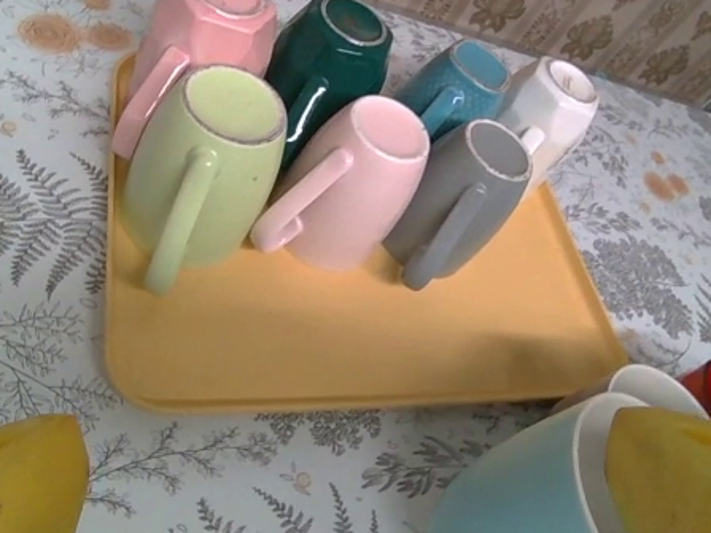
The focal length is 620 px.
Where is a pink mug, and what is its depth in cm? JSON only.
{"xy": [353, 178], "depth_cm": 35.9}
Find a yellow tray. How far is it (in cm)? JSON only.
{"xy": [258, 331], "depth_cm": 37.0}
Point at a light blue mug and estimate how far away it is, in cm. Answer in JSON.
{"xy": [527, 521], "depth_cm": 24.4}
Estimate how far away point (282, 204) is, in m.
0.36
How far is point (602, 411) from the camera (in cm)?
26.7
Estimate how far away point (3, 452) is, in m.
0.08
